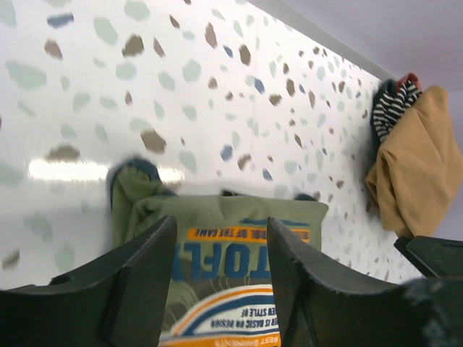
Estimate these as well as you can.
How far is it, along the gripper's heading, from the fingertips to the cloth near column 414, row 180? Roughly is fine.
The cloth near column 414, row 180 is 170 millimetres ahead.

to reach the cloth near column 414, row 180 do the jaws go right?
Yes

